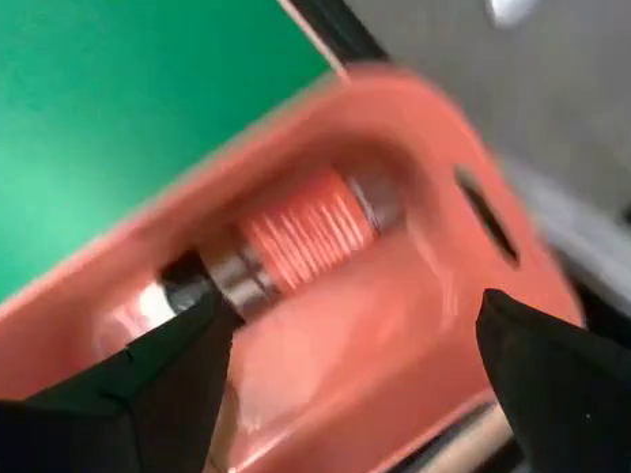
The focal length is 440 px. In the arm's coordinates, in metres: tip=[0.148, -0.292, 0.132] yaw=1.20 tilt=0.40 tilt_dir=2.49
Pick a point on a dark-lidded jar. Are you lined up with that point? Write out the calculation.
Dark-lidded jar: at (297, 241)
Spot straight below the gripper: (313, 289)
Offset right in the image ≈ -0.008 m
Offset up in the image ≈ 0.021 m
Image right, in the arm's axes = (cos(yaw), sin(yaw)) = (cos(1.20), sin(1.20)) = (0.362, 0.932)
Image up, in the arm's axes = (-sin(yaw), cos(yaw)) = (-0.932, 0.362)
Move = offset right × image right + offset up × image up = -0.008 × (0.362, 0.932) + 0.021 × (-0.932, 0.362) = (-0.022, 0.000) m
Goal = tip + move = (0.148, -0.292) + (-0.022, 0.000) = (0.126, -0.292) m
Distance to move = √((-0.022)² + 0.000²) = 0.022 m
Lined up (within 0.02 m)? 0.022 ≥ 0.02, so no
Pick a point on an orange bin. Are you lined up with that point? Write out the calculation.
Orange bin: at (419, 112)
Spot straight below the gripper: (313, 289)
Offset right in the image ≈ 0.036 m
Offset up in the image ≈ 0.068 m
Image right, in the arm's axes = (cos(yaw), sin(yaw)) = (cos(1.20), sin(1.20)) = (0.362, 0.932)
Image up, in the arm's axes = (-sin(yaw), cos(yaw)) = (-0.932, 0.362)
Move = offset right × image right + offset up × image up = 0.036 × (0.362, 0.932) + 0.068 × (-0.932, 0.362) = (-0.050, 0.058) m
Goal = tip + move = (0.148, -0.292) + (-0.050, 0.058) = (0.098, -0.234) m
Distance to move = √((-0.050)² + 0.058²) = 0.077 m
Lined up (within 0.02 m)? 0.077 ≥ 0.02, so no
